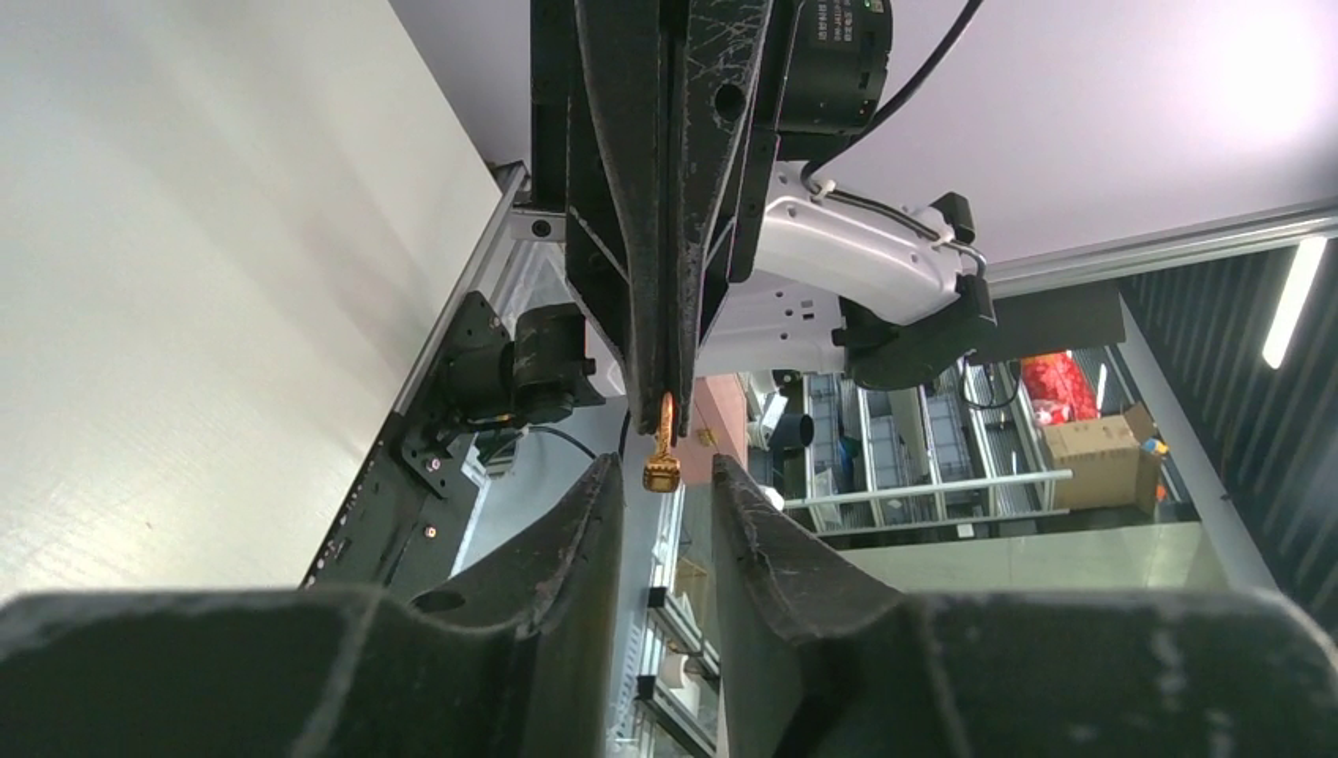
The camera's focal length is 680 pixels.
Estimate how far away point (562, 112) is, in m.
0.191
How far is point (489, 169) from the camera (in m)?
0.769
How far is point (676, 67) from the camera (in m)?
0.165
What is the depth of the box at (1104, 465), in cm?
421.9
